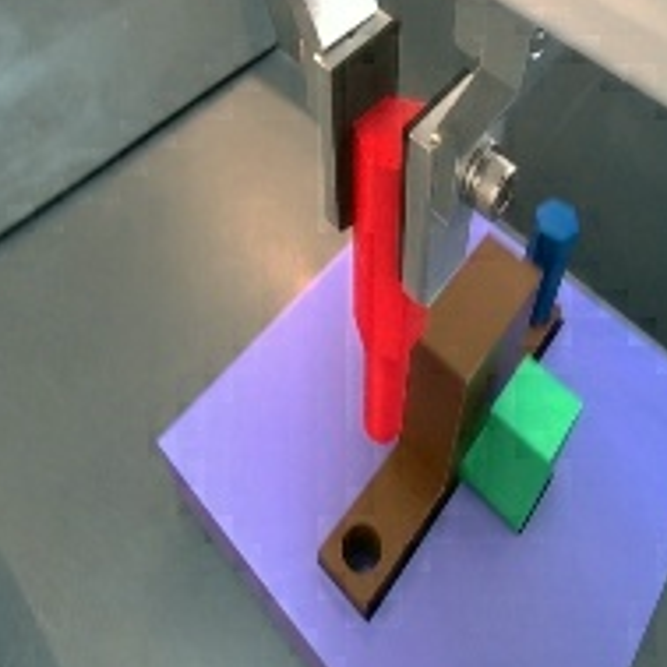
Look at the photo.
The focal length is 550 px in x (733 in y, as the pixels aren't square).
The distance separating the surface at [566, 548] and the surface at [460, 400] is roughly 9.4 centimetres.
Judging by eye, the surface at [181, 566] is 31.9 centimetres from the camera.
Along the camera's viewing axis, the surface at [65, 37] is 46.8 centimetres out.
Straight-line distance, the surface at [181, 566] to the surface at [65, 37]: 34.8 centimetres.
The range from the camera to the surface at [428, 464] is 27.1 centimetres.
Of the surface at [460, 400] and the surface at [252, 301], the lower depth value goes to the surface at [460, 400].
